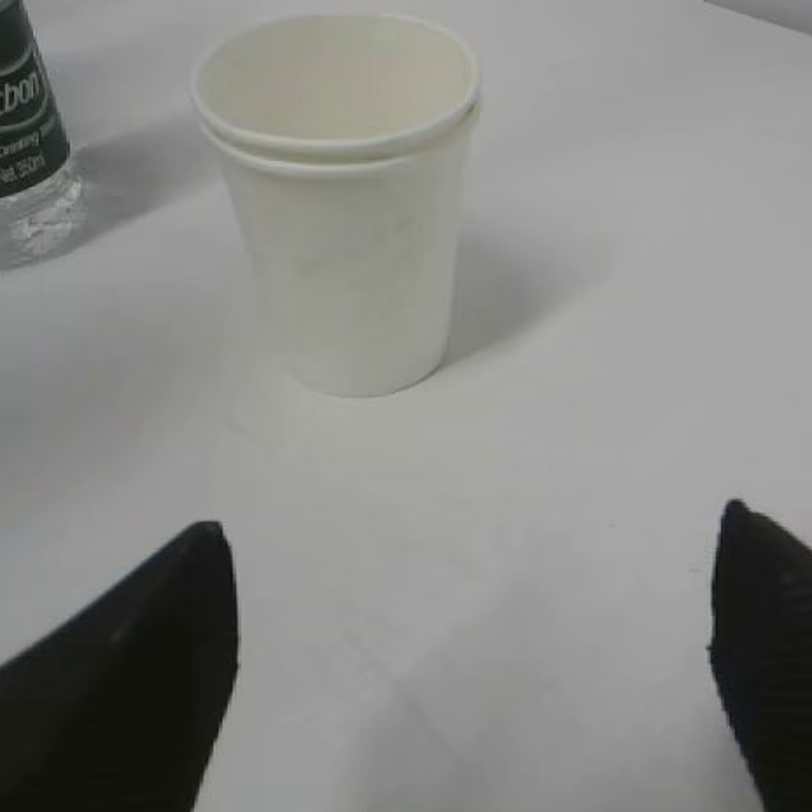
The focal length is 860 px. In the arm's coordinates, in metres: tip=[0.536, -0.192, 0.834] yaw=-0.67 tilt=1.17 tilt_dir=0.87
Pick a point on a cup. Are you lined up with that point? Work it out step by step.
Cup: at (342, 230)
Going straight down, the gripper lands at: (442, 763)
Gap right in the picture: about -0.029 m
Gap up in the picture: about 0.102 m
Picture right, in the arm's axes = (cos(yaw), sin(yaw)) = (cos(-0.67), sin(-0.67)) = (0.784, -0.621)
Picture up, in the arm's axes = (-sin(yaw), cos(yaw)) = (0.621, 0.784)
Move = gap right * picture right + gap up * picture up = -0.029 * (0.784, -0.621) + 0.102 * (0.621, 0.784) = (0.041, 0.098) m
Goal = tip + move = (0.536, -0.192) + (0.041, 0.098) = (0.577, -0.094) m
Length of the move = sqrt(0.041^2 + 0.098^2) = 0.106 m
Lined up (within 0.02 m)? 0.106 >= 0.02, so no
